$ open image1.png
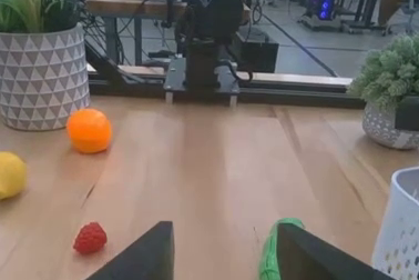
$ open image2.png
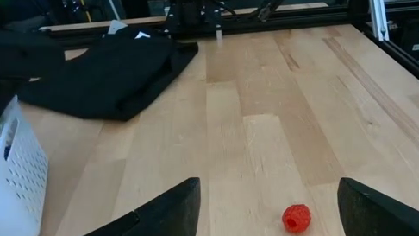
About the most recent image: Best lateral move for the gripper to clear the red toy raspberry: left.
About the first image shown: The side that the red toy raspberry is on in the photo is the left.
